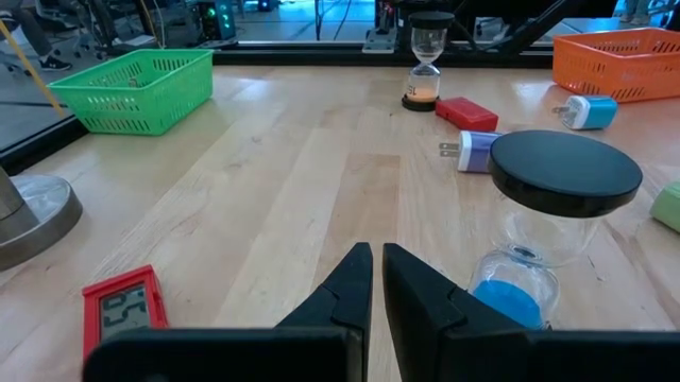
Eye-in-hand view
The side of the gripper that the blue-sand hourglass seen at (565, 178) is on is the right.
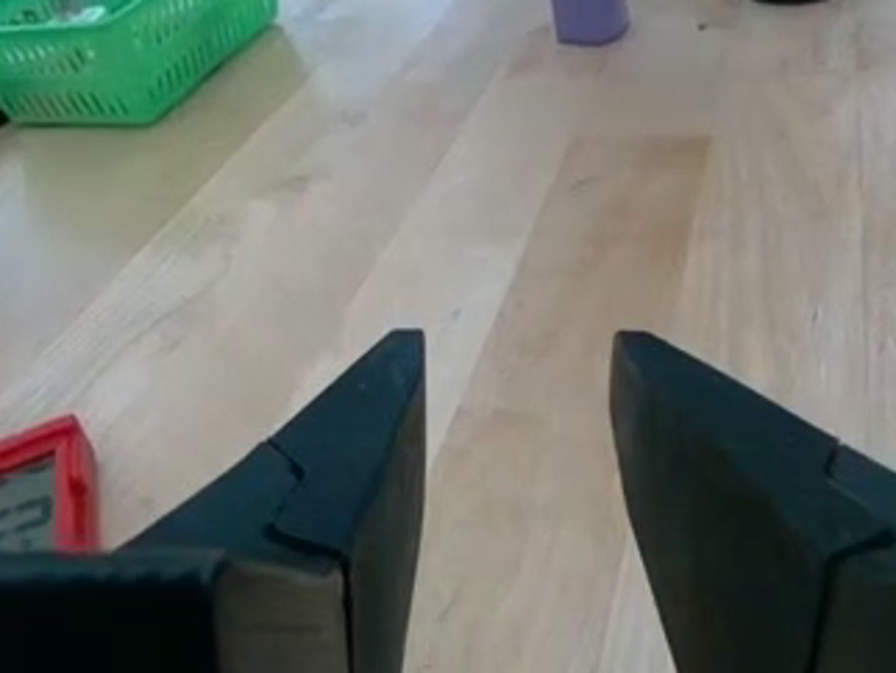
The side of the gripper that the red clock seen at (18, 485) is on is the left.
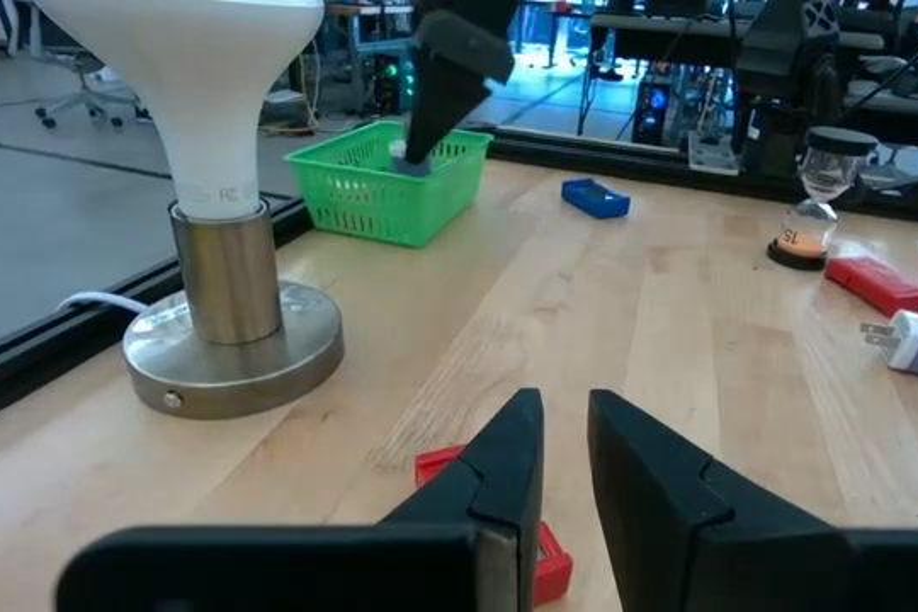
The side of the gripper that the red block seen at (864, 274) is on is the right.
